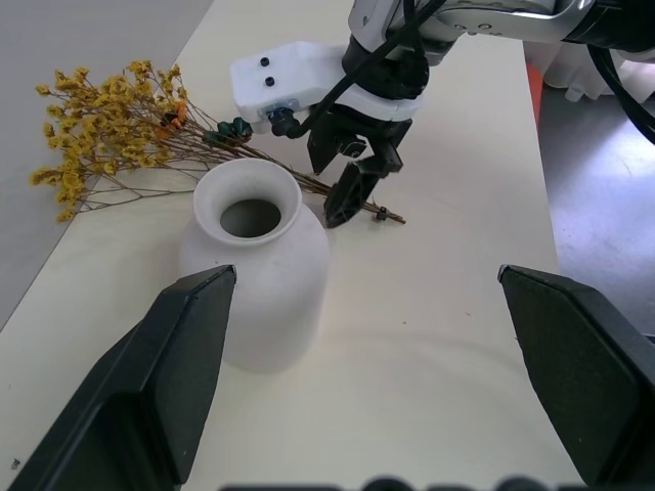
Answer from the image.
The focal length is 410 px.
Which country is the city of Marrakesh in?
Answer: Morocco
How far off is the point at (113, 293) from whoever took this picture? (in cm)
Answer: 31.0 centimeters
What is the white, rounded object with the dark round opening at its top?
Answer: It's a white vase.
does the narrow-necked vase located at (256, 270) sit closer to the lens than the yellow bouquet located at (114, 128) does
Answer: yes
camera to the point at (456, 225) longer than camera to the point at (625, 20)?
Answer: yes
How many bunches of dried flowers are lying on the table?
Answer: Just one
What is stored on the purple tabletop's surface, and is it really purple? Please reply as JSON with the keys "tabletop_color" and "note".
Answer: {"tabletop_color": "off-white", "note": "The tabletop isn't purple; it is off-white, with a container and some dried stems on it."}
